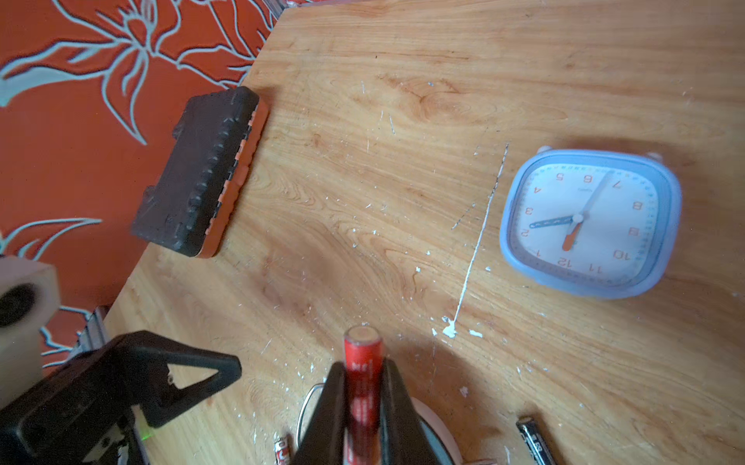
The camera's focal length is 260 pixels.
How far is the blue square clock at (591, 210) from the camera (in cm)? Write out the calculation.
Physical size ≈ 9.2 cm
Edge pixels: (583, 295), (598, 151)
Size in the image = √((598 - 583)² + (295 - 151)²) = 145 px
Depth = focal length · physical size / size in the image = 260 · 9.2 / 145 = 16.5 cm
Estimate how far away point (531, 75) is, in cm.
26.7
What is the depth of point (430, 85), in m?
0.322
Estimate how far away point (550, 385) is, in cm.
18.9
